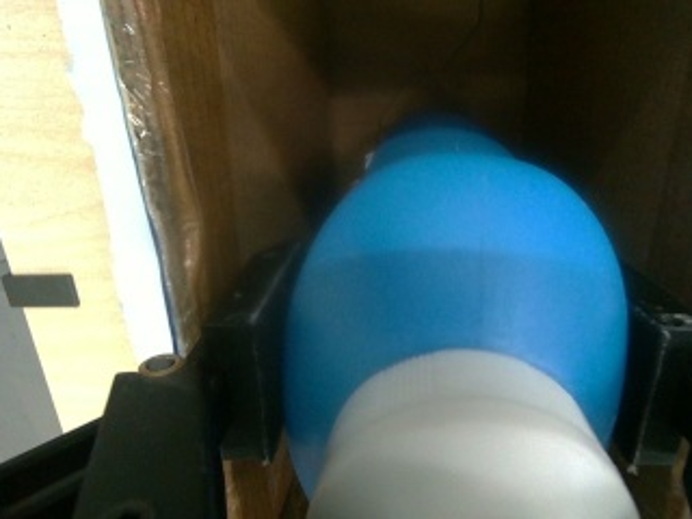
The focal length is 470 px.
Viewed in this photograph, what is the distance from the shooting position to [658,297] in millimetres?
76

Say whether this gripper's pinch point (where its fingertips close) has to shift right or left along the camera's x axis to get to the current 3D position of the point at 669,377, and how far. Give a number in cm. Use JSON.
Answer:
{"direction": "right", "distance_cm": 3.1}

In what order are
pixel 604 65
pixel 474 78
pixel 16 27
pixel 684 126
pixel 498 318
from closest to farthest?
pixel 498 318 → pixel 684 126 → pixel 604 65 → pixel 474 78 → pixel 16 27

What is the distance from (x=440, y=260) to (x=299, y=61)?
11.6 centimetres

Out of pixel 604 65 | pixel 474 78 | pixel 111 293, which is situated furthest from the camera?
pixel 111 293

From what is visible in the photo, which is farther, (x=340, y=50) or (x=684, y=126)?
(x=340, y=50)

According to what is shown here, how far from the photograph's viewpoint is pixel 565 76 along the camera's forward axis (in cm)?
15.8

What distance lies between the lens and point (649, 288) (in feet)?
0.260

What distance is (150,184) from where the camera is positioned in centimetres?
7.4

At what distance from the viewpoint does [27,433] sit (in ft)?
4.001

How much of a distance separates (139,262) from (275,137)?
0.577 feet

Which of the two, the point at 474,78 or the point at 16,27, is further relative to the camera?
the point at 16,27

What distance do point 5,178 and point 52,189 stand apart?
2.8 centimetres

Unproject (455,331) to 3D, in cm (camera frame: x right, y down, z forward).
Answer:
(1.6, 1.0, 6.6)

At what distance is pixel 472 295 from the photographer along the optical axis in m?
0.067

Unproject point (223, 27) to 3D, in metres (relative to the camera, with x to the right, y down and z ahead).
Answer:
(-0.024, -0.046, 0.095)

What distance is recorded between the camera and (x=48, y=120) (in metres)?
0.266

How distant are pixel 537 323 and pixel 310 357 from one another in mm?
35

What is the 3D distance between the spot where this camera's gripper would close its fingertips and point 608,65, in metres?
0.082

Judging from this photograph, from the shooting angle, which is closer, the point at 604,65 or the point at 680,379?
the point at 680,379

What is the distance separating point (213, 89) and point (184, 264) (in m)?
0.033

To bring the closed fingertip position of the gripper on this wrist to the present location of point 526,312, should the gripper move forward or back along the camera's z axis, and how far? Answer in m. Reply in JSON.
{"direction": "back", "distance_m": 0.046}

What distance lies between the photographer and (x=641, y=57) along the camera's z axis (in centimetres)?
10.6

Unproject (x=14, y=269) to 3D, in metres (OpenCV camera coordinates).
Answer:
(-0.202, 0.006, 0.303)

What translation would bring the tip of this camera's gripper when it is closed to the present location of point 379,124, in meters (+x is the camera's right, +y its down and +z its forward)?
(-0.003, -0.072, 0.113)

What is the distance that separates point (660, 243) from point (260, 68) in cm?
9.7

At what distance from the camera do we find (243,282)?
0.084 metres
